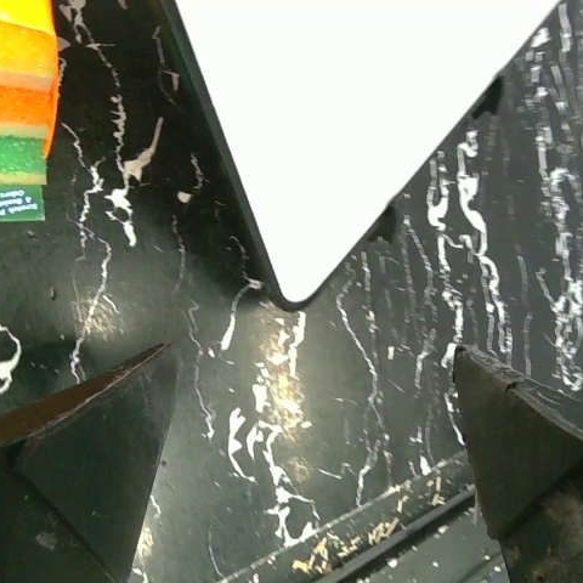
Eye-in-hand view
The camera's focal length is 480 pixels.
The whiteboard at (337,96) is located 114 mm from the end effector's fingertips.
